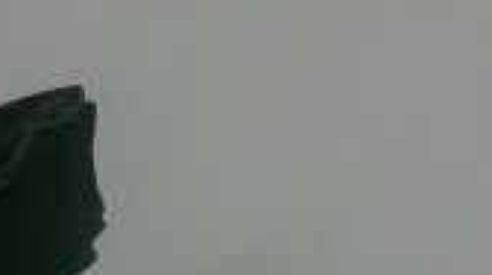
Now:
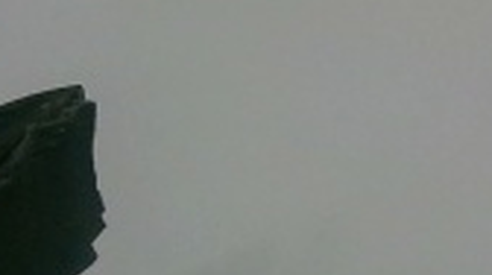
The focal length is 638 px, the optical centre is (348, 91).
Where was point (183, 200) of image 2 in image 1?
[181, 202]
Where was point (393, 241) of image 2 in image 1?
[391, 243]
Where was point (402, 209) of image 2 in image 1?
[399, 211]
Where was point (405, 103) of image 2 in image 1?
[402, 107]
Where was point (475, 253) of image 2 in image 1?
[472, 255]
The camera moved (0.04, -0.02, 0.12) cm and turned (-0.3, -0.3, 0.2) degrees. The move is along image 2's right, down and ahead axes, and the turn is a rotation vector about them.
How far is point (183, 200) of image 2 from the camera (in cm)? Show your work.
Match in image 1: (181, 202)
Lens distortion: small
With the camera's turn undone = (181, 202) rotated by (0.3, 0.3, -0.2) degrees = (185, 199)
Parallax in x = 185 − 183 = 2 px, too small to triangulate
Estimated depth ≈ 19.2 cm
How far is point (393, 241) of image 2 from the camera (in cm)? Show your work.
Match in image 1: (391, 243)
Lens distortion: small
With the camera's turn undone = (391, 243) rotated by (0.3, 0.3, -0.2) degrees = (395, 239)
Parallax in x = 395 − 393 = 2 px, too small to triangulate
Estimated depth ≈ 17.7 cm
